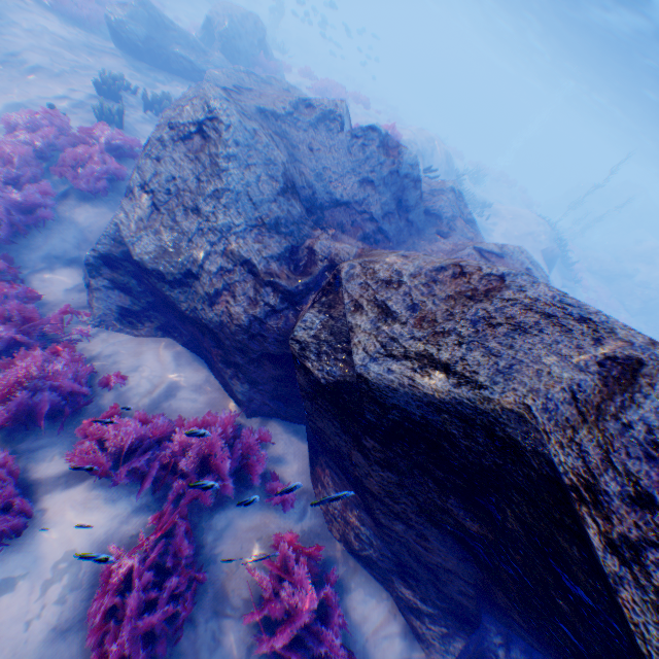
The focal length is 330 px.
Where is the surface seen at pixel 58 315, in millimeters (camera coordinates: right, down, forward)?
(-4683, -240, 5688)

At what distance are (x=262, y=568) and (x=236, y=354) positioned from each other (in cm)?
281

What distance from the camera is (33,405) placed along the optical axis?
4199 mm

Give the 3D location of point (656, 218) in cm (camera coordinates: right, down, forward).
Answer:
(4521, -1531, 4556)

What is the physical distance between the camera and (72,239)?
6.83 metres

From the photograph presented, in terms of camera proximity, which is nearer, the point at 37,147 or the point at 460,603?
the point at 460,603

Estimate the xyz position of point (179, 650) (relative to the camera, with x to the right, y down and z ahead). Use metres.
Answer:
(-1.50, 3.22, 3.31)

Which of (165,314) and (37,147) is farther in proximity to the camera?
(37,147)

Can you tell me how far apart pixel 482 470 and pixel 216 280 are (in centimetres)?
413

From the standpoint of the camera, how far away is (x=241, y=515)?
416 centimetres

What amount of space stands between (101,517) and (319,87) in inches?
916

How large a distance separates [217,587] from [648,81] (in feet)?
120

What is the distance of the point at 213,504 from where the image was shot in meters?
4.14

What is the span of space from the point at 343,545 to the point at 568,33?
127 ft

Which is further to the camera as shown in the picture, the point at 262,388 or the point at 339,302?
the point at 262,388

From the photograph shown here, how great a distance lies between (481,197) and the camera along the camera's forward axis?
26.8 metres

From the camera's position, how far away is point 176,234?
542cm

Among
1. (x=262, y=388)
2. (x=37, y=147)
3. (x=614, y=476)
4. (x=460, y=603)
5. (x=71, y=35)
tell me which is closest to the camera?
(x=614, y=476)

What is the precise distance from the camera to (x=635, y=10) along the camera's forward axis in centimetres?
1695

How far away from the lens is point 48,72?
10266 millimetres

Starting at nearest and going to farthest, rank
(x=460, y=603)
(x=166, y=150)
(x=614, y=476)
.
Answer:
(x=614, y=476), (x=460, y=603), (x=166, y=150)

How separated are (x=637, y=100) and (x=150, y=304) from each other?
40.5m

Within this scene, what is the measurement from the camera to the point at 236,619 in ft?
11.7
